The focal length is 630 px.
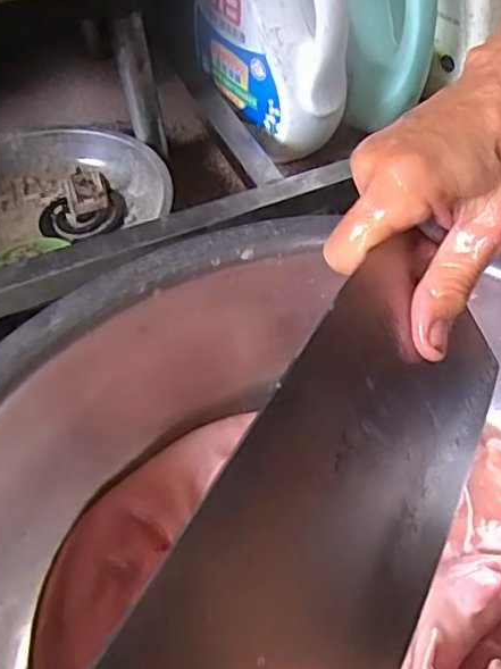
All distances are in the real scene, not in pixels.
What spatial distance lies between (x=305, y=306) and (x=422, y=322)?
16.0 cm

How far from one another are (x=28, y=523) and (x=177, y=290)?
0.483 feet

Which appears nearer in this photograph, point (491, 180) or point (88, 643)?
point (491, 180)

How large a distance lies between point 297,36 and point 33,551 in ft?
1.345

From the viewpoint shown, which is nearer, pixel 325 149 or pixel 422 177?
pixel 422 177

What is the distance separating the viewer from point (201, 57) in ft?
1.980

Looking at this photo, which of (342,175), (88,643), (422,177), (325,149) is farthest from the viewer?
(325,149)

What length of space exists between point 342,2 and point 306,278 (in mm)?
222

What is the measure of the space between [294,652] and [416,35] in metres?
0.487

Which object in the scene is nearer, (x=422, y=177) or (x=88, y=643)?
(x=422, y=177)

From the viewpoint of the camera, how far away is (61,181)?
0.599m

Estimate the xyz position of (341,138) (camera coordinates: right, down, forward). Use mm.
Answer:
(93, -201, 616)

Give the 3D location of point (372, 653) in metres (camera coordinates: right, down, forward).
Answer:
(0.050, 0.124, 0.258)

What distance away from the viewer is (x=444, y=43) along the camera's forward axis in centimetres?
58.9

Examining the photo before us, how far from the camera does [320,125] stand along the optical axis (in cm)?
54.6

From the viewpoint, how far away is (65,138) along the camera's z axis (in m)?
0.599

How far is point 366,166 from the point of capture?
243 millimetres

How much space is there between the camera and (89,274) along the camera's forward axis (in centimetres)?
45.4

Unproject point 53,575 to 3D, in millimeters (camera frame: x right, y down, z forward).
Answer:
(-102, 127, 379)

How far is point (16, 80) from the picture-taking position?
684 millimetres

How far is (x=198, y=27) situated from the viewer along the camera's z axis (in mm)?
590

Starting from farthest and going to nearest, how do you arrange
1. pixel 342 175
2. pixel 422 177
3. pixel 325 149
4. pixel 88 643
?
pixel 325 149
pixel 342 175
pixel 88 643
pixel 422 177

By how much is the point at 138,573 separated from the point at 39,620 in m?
0.051
